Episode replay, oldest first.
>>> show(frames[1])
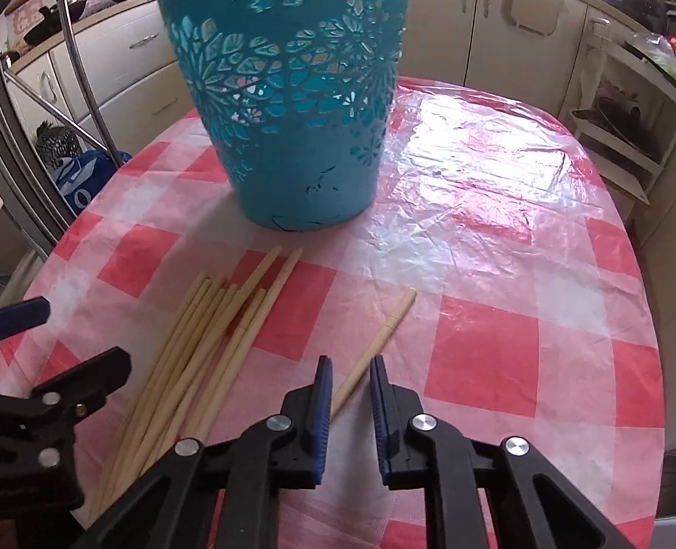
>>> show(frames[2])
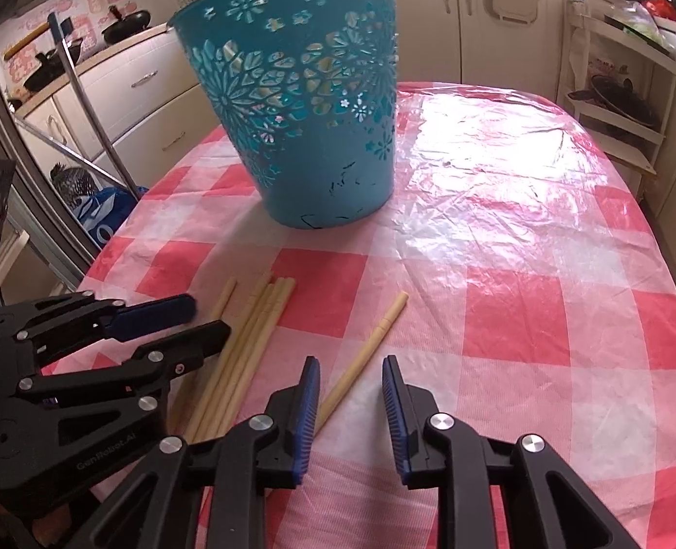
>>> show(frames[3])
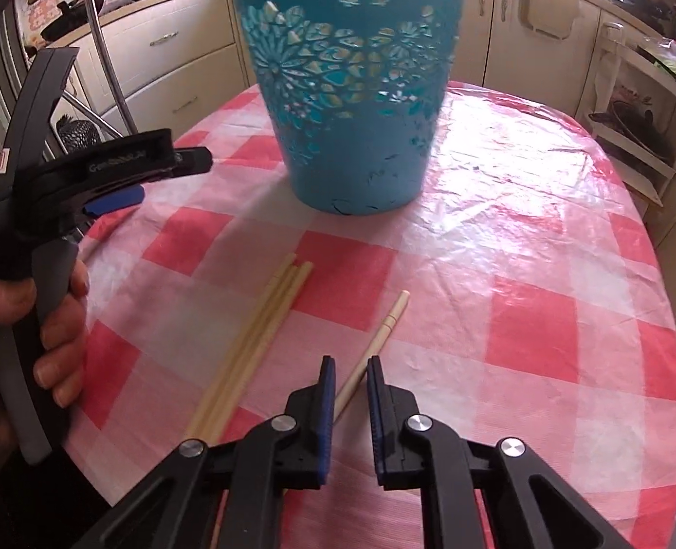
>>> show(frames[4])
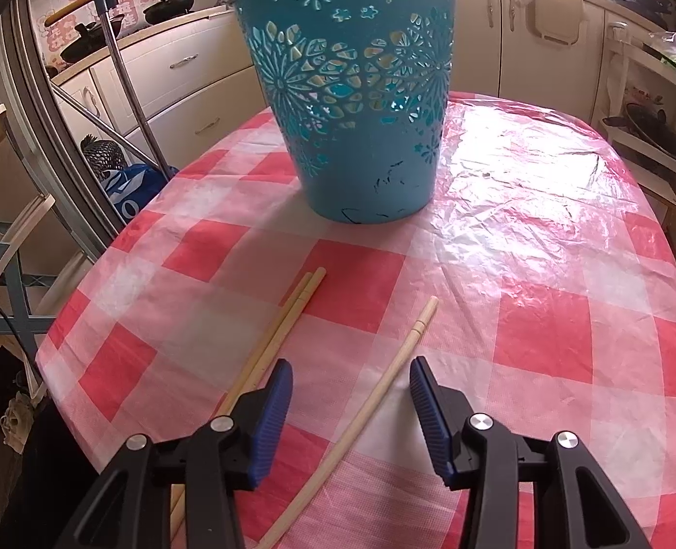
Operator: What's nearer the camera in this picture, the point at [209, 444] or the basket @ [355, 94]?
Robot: The point at [209, 444].
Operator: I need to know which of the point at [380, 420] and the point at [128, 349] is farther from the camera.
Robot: The point at [128, 349].
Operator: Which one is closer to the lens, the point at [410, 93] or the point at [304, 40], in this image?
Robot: The point at [304, 40].
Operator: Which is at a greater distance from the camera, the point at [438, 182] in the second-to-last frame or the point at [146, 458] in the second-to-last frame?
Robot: The point at [438, 182] in the second-to-last frame.
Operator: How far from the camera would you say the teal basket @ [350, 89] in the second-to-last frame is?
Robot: Approx. 11.8cm.
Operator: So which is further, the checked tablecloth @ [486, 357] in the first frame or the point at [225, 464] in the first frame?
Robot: The checked tablecloth @ [486, 357] in the first frame.
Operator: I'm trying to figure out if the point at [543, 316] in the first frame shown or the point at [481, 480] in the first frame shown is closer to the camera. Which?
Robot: The point at [481, 480] in the first frame shown.
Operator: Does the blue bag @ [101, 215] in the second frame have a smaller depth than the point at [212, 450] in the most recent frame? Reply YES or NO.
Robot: NO.
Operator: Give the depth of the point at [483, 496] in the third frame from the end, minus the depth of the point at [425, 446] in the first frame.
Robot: -2.2cm.
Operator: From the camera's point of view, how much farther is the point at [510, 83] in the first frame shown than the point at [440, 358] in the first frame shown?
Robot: Approx. 63.6cm.
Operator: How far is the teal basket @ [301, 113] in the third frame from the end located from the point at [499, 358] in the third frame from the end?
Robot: Approx. 14.8cm.
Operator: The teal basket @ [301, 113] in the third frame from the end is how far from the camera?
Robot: Approx. 13.0cm.
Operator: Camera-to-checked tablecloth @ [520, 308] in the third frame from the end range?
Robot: Approx. 13.0cm.
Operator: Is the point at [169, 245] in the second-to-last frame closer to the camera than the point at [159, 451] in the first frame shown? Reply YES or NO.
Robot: NO.
